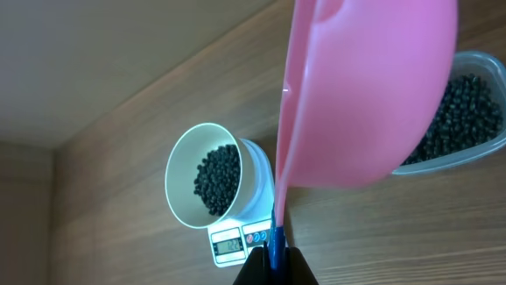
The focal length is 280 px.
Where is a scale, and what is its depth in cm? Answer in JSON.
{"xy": [240, 233], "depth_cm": 49.1}
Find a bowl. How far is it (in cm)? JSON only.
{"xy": [475, 62], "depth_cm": 31.0}
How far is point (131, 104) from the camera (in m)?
0.768
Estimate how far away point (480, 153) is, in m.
0.291
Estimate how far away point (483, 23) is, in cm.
37.0
